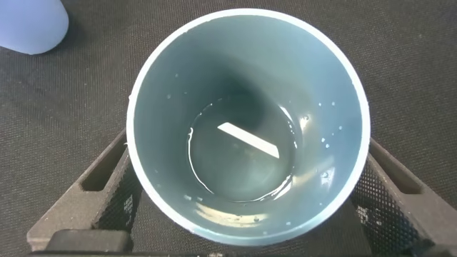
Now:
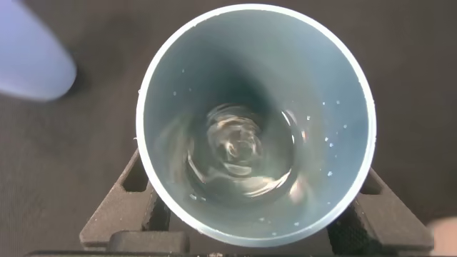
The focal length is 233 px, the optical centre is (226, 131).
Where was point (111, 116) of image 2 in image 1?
[111, 76]
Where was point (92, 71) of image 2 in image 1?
[89, 21]
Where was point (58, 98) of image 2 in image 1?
[46, 52]
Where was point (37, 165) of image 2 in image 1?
[17, 133]
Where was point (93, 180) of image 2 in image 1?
[85, 155]
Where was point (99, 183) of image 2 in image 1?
[93, 158]
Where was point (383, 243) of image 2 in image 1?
on the gripper
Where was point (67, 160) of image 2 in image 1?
[54, 128]
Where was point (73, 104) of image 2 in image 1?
[64, 60]
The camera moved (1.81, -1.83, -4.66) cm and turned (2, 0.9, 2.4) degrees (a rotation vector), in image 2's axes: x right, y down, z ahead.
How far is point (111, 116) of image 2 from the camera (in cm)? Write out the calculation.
Match in image 1: (111, 76)
Lens distortion: small
Corrected for the turn = (111, 76) rotated by (-2, -0.9, -2.4) degrees = (105, 89)
Shift in y = 89 - 116 = -27 px
Pixels from centre = 89 - 131 = -42 px
Depth = (focal length * move down - pixels from centre * move ahead) / shift = (233 * (-1.83) - (-42) * (-4.66)) / (-27) = (-426.39 - 195.72) / (-27) = -622.11 / (-27) = 23.0 cm
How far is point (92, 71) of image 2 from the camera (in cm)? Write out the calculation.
Match in image 1: (89, 21)
Lens distortion: small
Corrected for the turn = (89, 21) rotated by (-2, -0.9, -2.4) degrees = (82, 36)
Shift in y = 36 - 71 = -35 px
Pixels from centre = 36 - 131 = -95 px
Depth = (focal length * move down - pixels from centre * move ahead) / shift = (233 * (-1.83) - (-95) * (-4.66)) / (-35) = (-426.39 - 442.7) / (-35) = -869.09 / (-35) = 24.8 cm
